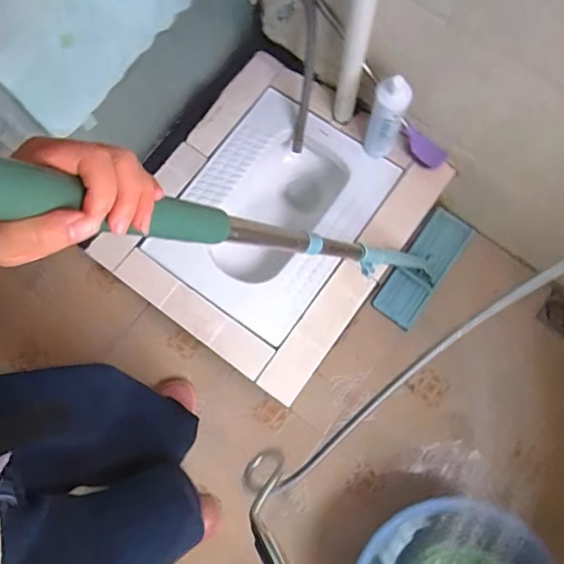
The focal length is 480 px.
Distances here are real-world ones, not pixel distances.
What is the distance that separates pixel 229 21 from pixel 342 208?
520mm

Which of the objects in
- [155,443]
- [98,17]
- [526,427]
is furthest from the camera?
[526,427]

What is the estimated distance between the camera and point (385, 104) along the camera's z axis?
1.01m

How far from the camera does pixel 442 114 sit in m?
1.07

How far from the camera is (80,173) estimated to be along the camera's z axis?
26.6 centimetres

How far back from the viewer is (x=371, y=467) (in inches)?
49.56

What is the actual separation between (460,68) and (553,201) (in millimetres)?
419

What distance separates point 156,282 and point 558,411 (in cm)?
107.8

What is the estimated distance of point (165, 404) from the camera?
3.580ft

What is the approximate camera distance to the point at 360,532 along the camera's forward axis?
1.19m

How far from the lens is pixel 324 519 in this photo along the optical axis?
118.9 cm

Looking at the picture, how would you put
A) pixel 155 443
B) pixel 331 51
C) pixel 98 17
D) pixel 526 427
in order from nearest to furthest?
pixel 98 17
pixel 155 443
pixel 331 51
pixel 526 427

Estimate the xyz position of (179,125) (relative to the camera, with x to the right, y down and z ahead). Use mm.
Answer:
(-270, -411, 1267)

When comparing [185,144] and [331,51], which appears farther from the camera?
[185,144]

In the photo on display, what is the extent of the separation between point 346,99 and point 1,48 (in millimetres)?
720

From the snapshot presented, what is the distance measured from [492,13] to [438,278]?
2.182 feet

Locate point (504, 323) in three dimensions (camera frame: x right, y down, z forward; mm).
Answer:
(597, 110, 1296)

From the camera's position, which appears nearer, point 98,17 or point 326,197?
point 98,17

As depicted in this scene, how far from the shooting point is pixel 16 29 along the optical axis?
2.658 feet

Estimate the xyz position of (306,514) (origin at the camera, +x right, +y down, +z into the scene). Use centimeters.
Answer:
(6.1, 57.1, 118.8)

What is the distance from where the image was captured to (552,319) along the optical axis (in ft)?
4.21

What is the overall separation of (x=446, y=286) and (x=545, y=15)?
0.67m

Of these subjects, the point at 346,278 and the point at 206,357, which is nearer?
the point at 346,278
